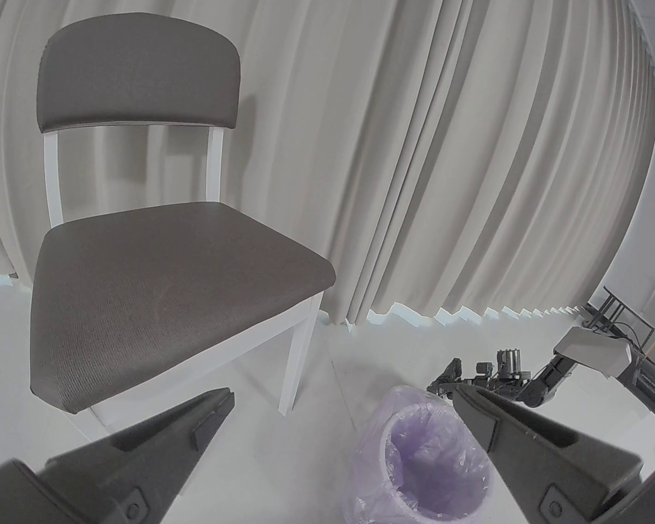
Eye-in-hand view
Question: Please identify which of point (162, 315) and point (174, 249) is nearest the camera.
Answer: point (162, 315)

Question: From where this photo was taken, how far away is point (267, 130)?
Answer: 54.0 cm

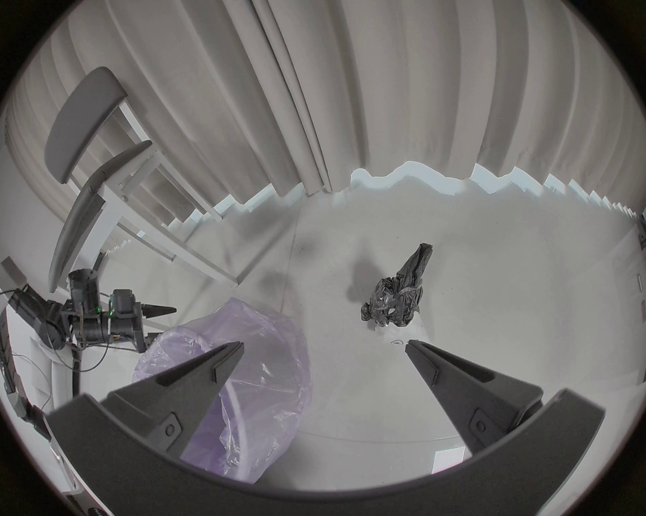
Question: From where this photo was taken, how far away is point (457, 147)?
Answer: 35.5 cm

